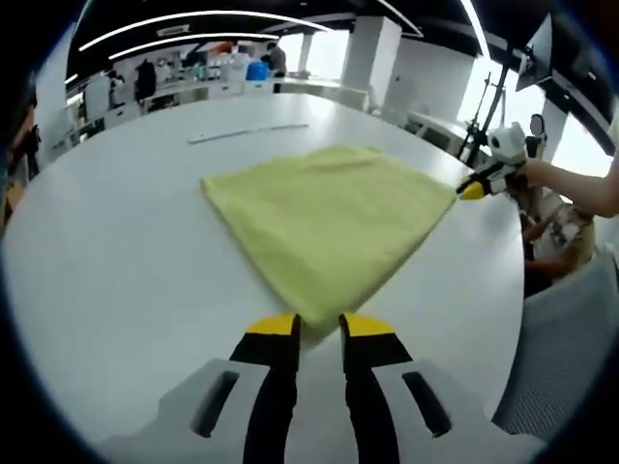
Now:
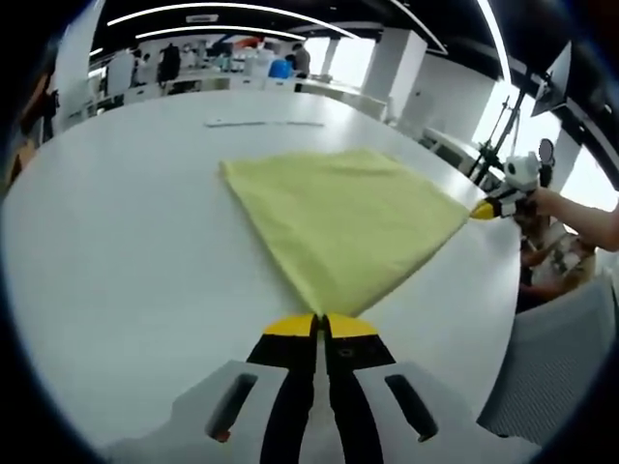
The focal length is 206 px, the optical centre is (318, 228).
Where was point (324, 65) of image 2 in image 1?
[300, 61]
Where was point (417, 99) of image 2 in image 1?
[397, 84]
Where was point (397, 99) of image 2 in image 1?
[377, 86]
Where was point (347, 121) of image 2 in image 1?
[330, 117]
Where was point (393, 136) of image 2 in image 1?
[377, 126]
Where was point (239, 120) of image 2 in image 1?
[221, 132]
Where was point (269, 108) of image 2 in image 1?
[250, 115]
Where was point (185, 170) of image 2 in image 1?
[172, 197]
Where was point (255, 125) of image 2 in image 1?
[239, 135]
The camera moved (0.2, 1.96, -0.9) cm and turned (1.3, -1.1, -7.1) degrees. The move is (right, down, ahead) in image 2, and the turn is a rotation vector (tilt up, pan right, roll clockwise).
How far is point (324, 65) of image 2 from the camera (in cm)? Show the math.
Match in image 1: (300, 61)
Lens distortion: too large to triangulate
Depth ≈ 434.5 cm
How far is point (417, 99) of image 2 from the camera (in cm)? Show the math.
Match in image 1: (397, 84)
Lens distortion: too large to triangulate
Depth ≈ 361.7 cm
